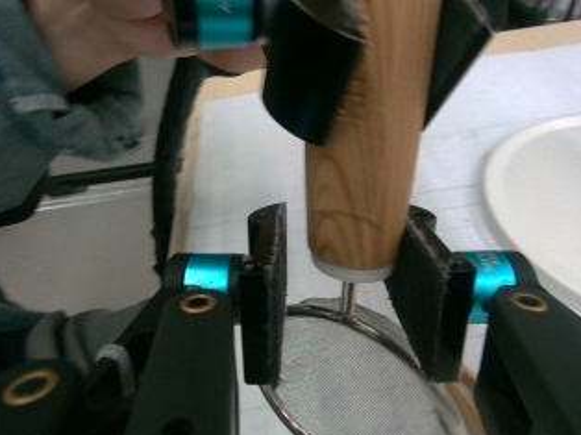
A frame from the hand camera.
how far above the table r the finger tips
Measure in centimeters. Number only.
11.8

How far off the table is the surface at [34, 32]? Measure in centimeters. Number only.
15.3

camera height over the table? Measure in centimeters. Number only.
20.2

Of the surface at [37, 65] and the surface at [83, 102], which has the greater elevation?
surface at [37, 65]

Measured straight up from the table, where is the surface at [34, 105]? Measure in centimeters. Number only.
12.3

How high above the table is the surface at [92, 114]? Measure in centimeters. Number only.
10.7

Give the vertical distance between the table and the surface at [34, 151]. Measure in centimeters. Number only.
9.5

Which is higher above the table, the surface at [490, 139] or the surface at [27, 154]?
surface at [27, 154]

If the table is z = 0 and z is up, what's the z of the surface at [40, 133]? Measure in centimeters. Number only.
10.8

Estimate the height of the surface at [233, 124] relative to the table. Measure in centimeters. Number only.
0.0

